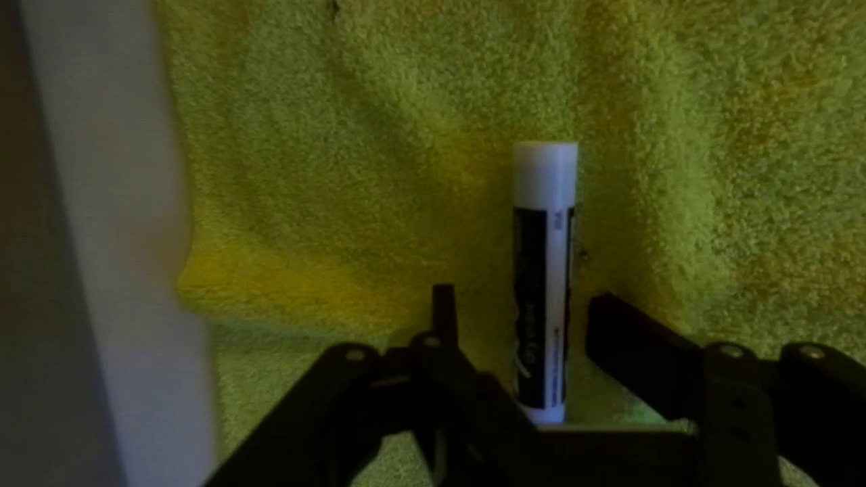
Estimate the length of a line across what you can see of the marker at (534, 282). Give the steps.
True size: about 1.6 cm
Opposite edges: (512, 282), (569, 283)
Size in pixels = sqrt((569 - 512)^2 + (283 - 282)^2) = 57 px
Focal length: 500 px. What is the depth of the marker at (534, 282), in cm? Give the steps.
Depth = focal length * true size / size in pixels = 500 * 1.6 / 57 = 14.0 cm
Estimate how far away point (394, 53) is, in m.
0.155
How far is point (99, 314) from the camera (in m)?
0.239
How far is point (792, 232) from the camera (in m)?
0.134
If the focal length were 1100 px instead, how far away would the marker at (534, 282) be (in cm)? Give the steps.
Depth = focal length * true size / size in pixels = 1100 * 1.6 / 57 = 30.9 cm
